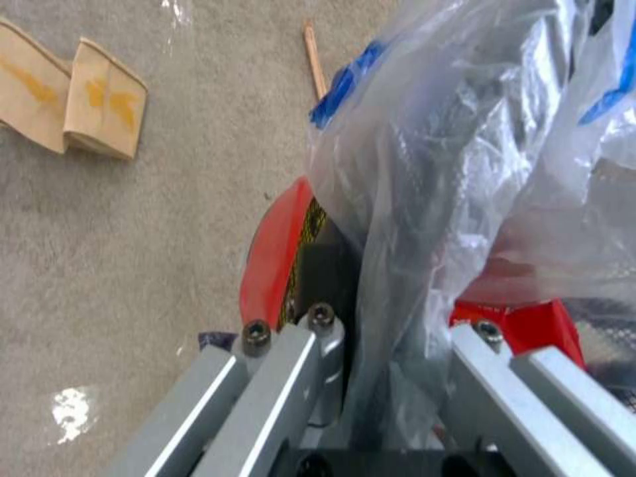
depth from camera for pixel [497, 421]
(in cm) The camera is 6.8 centimeters from pixel [497, 421].
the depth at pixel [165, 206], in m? About 0.448 meters from the camera.
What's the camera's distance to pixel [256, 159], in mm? Maybe 509 millimeters.
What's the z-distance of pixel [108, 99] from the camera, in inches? Its depth is about 15.1 inches.
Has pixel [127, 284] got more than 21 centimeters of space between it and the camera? yes
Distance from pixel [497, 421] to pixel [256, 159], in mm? Looks like 476 millimeters.
